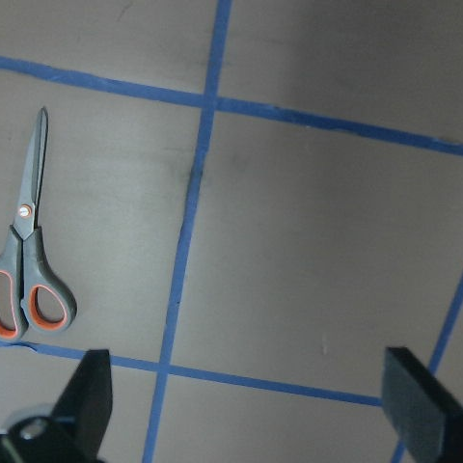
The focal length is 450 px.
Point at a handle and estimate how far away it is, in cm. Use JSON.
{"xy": [38, 275], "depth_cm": 42.2}
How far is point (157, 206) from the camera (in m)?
0.403
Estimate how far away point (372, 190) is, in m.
0.395
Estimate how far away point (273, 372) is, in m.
0.461
